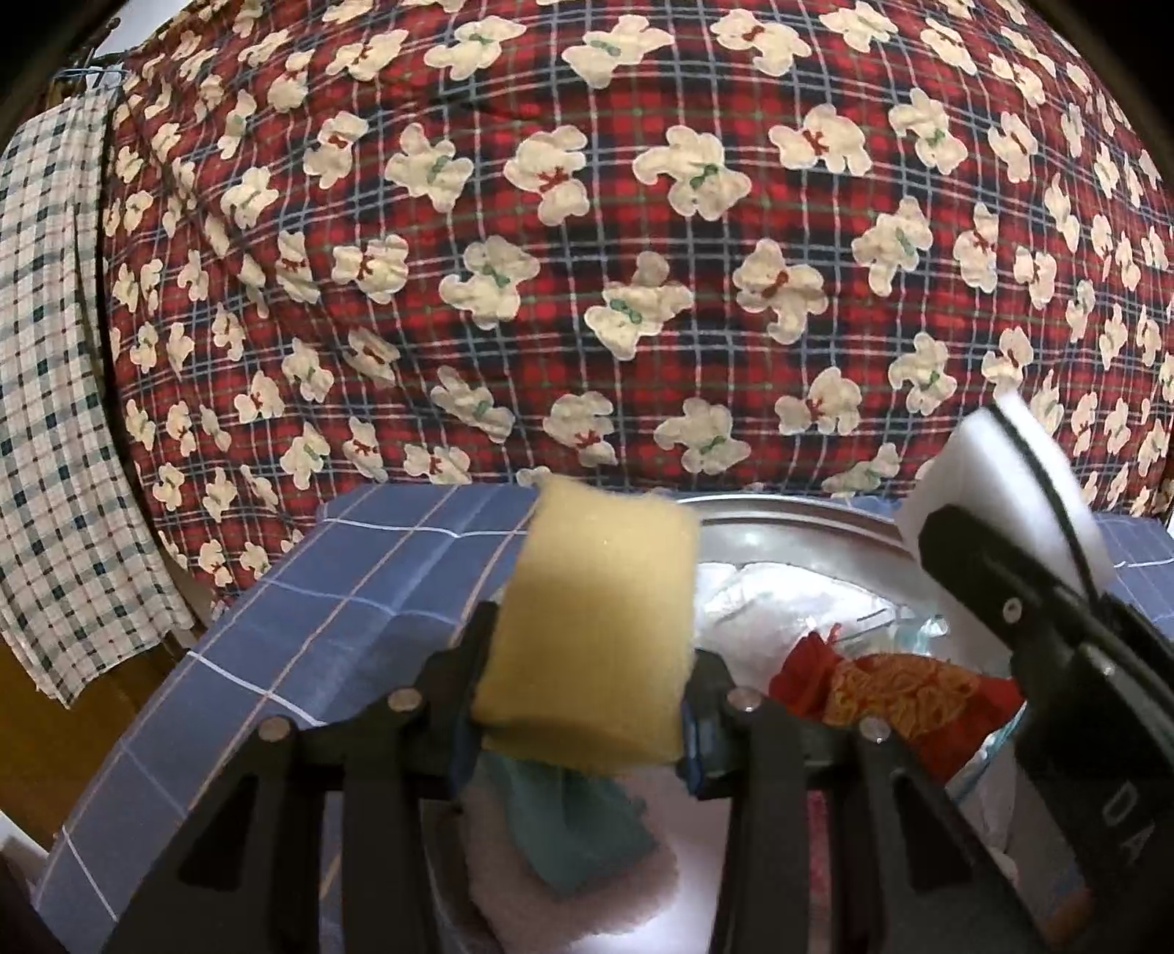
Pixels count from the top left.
Of the two sideways gaps around the blue checked cloth located at (x=389, y=574), is the gap to the left border the larger one? -> No
Which vertical rule-of-thirds line is the blue checked cloth located at (x=389, y=574) farther from: left or right? -> Right
